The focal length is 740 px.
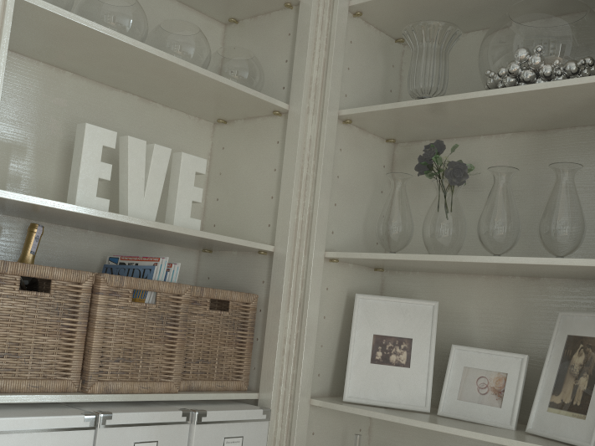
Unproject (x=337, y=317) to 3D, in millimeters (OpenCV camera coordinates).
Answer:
(116, 276, 2167)

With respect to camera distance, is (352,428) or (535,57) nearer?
(535,57)

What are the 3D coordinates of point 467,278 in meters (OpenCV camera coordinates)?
(0.49, 0.16, 2.16)

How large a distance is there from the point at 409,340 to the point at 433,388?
0.21 meters

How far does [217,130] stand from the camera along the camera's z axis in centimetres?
234

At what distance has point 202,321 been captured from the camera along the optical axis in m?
1.94

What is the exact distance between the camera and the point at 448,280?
7.22 ft

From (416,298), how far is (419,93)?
2.00 feet

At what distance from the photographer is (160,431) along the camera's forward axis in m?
1.68

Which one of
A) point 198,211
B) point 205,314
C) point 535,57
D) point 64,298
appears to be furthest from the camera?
point 198,211

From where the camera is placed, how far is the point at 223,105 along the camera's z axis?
2135 mm

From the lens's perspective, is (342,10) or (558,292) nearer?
(558,292)

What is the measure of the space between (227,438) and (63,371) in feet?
1.49

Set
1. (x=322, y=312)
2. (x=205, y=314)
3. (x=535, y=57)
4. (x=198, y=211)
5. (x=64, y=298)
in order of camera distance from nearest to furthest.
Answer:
1. (x=64, y=298)
2. (x=535, y=57)
3. (x=205, y=314)
4. (x=322, y=312)
5. (x=198, y=211)

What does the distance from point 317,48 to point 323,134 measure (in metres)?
0.26

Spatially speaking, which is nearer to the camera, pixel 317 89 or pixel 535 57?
pixel 535 57

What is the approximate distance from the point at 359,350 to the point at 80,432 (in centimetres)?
84

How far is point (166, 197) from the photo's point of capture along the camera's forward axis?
7.24 ft

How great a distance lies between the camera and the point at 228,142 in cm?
230

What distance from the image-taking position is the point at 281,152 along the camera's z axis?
2148 millimetres

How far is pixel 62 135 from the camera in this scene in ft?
6.35

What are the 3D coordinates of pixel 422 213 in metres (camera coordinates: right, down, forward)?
(0.38, -0.03, 2.29)

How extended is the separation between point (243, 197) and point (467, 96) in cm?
72
